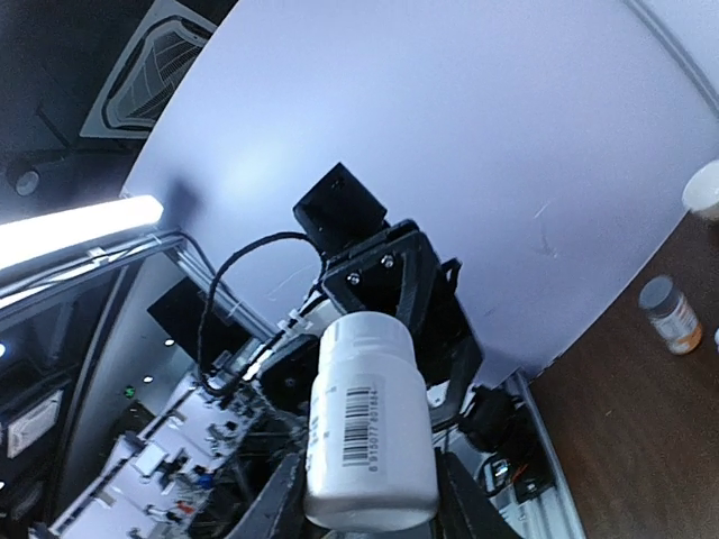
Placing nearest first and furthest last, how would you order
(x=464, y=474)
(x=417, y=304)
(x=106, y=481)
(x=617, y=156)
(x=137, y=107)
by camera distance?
(x=464, y=474) < (x=417, y=304) < (x=617, y=156) < (x=137, y=107) < (x=106, y=481)

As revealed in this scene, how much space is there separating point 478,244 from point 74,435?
628.5 centimetres

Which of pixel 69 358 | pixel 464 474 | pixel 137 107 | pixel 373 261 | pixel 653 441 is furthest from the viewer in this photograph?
pixel 69 358

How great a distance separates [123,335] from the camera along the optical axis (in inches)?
159.83

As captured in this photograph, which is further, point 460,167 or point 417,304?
point 460,167

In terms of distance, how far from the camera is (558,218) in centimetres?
64.1

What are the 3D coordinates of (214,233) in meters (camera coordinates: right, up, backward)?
(-0.310, 0.069, -0.742)

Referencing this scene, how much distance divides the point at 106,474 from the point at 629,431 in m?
3.942

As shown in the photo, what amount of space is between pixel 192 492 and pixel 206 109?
3.112 m

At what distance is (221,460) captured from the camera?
10.611 feet

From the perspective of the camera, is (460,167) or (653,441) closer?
(653,441)

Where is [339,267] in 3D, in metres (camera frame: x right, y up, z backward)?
(-0.014, -0.001, -0.217)

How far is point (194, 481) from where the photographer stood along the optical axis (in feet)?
9.002

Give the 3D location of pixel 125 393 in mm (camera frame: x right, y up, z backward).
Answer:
(-3415, -1807, -4492)

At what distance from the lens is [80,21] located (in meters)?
1.581

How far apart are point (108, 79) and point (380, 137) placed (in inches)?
75.70

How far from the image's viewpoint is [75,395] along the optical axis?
147.75 inches

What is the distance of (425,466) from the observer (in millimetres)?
75

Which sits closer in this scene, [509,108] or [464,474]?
[464,474]

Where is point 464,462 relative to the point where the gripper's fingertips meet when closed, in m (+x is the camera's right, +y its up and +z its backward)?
(0.189, -0.319, -0.555)

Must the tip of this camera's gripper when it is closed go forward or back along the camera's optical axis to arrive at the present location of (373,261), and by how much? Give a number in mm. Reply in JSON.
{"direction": "forward", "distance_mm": 121}

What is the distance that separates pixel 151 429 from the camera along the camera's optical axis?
312.5cm

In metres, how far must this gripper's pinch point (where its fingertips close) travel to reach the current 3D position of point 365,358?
0.031

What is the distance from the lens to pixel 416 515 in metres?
0.071

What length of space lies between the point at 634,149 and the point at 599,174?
3.82 inches

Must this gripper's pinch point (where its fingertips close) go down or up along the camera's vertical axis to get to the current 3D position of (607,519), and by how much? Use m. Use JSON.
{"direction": "down", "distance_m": 0.243}

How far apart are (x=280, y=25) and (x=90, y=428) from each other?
6.050 metres
